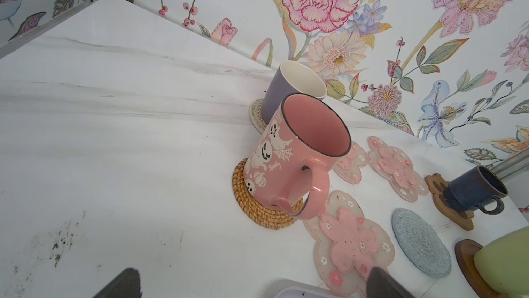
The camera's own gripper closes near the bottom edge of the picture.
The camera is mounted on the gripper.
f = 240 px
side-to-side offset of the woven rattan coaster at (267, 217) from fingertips right by 2 cm
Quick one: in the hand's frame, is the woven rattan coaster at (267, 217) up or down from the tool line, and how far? down by 12 cm
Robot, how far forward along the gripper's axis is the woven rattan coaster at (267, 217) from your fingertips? 17 cm
